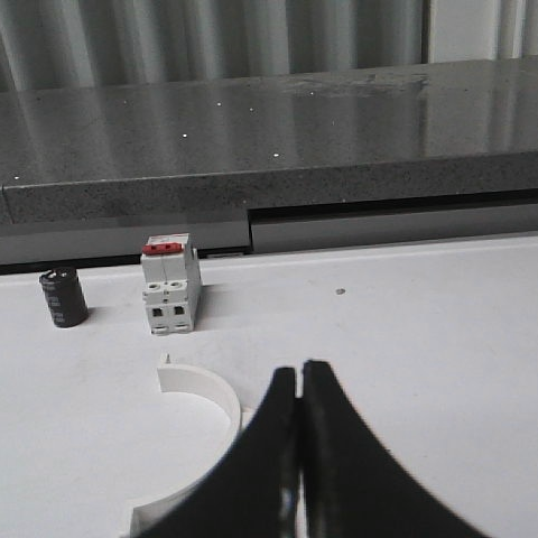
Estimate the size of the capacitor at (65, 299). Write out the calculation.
Real span ≈ 5.3 cm
Endpoints: (55, 268), (74, 325)
Span in pixels = √((74 - 55)² + (325 - 268)²) = 60 px
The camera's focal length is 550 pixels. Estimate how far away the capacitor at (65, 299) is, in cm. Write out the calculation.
Depth = focal length · real span / span in pixels = 550 · 5.3 / 60 = 48.6 cm
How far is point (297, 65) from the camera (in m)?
1.054
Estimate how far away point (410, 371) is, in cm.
40.6
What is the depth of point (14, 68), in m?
1.030
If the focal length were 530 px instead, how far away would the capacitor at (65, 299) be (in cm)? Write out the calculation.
Depth = focal length · real span / span in pixels = 530 · 5.3 / 60 = 46.8 cm
